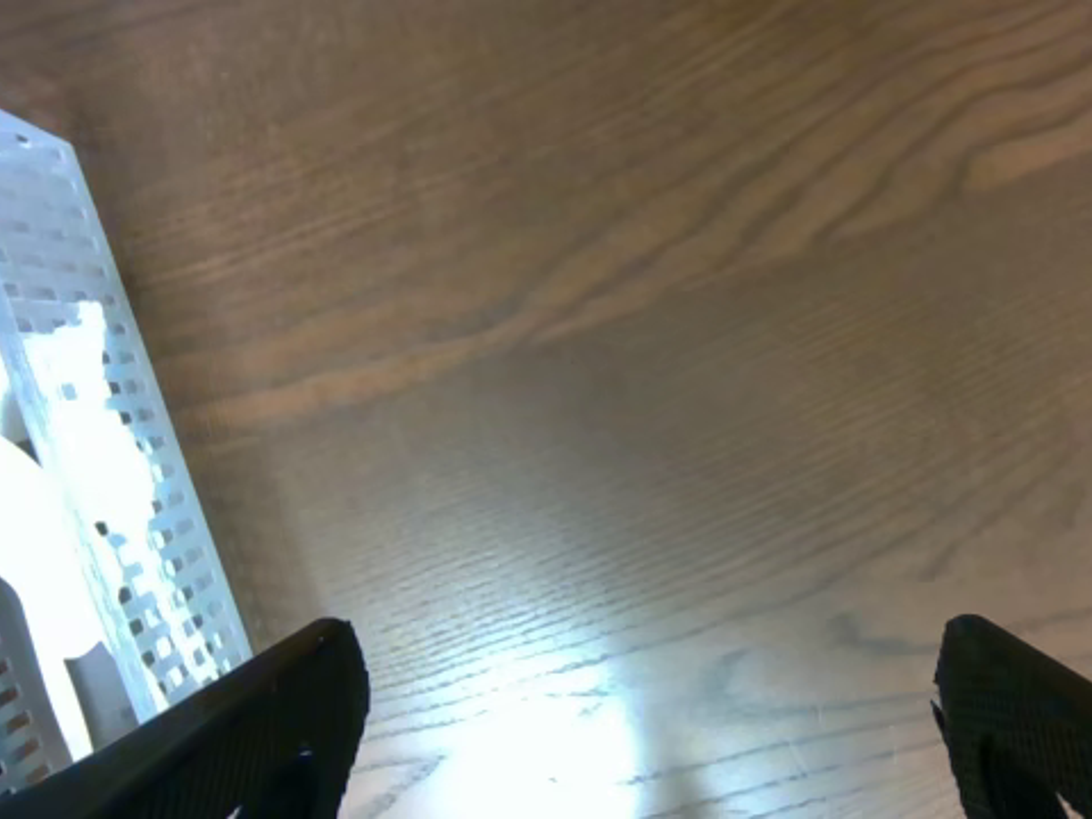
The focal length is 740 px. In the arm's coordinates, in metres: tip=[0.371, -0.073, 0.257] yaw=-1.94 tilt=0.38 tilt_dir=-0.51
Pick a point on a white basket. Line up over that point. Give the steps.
White basket: pixel (19, 287)
Spot straight below the gripper: (608, 449)
Error right in the image ≈ -0.224 m
Error up in the image ≈ 0.068 m
Image right, in the arm's axes = (cos(yaw), sin(yaw)) = (cos(-1.94), sin(-1.94)) = (-0.361, -0.933)
Image up, in the arm's axes = (-sin(yaw), cos(yaw)) = (0.933, -0.361)
Move = error right × image right + error up × image up = -0.224 × (-0.361, -0.933) + 0.068 × (0.933, -0.361) = (0.144, 0.184) m
New position = tip + move = (0.371, -0.073) + (0.144, 0.184) = (0.515, 0.111) m
Distance to move = √(0.144² + 0.184²) = 0.234 m
Lined up already (within 0.02 m)? 0.234 ≥ 0.02, so no
